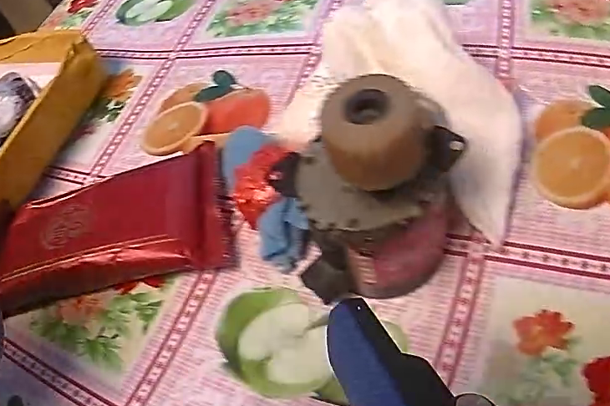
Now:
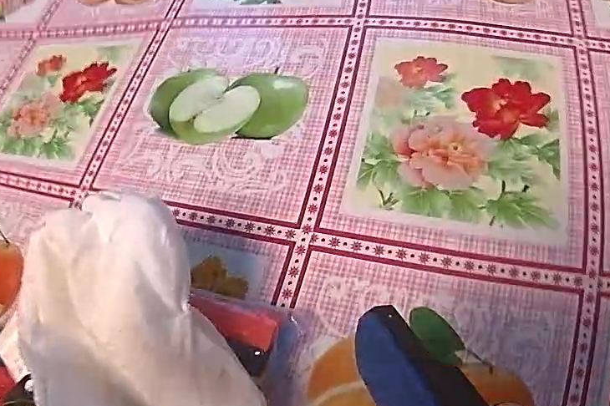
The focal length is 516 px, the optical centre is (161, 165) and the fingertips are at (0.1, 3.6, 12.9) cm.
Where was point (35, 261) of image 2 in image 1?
[332, 41]
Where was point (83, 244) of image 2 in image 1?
[373, 22]
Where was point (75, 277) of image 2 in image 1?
[370, 44]
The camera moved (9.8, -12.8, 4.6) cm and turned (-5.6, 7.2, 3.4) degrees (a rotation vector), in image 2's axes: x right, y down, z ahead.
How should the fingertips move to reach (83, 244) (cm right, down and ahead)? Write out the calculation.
In image 1: (373, 22)
Lens distortion: too large to triangulate
Estimated depth ≈ 18.3 cm
Right of the camera = (x − centre x) × depth ÷ focal length = (83 − 161) × 18.3 ÷ 516 = -2.8 cm
Down from the camera = (y − centre y) × depth ÷ focal length = (244 − 165) × 18.3 ÷ 516 = 2.8 cm
From the fingertips = (right, down, depth) − fingertips = (-2.8, 2.8, 18.3) − (0.1, 3.6, 12.9) = (-2.9, -0.8, 5.4) cm
Would closing now pinch that exact spot? no
